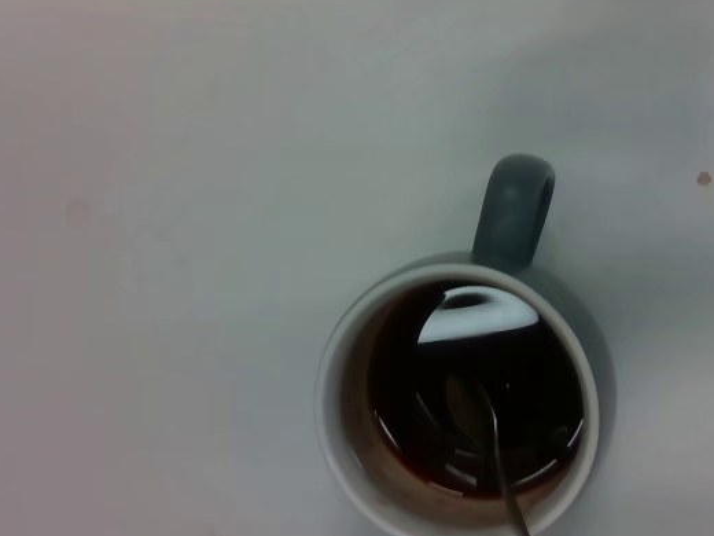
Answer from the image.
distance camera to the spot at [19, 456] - 14.0 in.
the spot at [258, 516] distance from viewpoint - 12.9 in.
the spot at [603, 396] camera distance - 11.8 in.
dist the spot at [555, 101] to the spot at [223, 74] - 5.1 in.
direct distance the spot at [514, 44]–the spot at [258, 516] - 8.1 in.
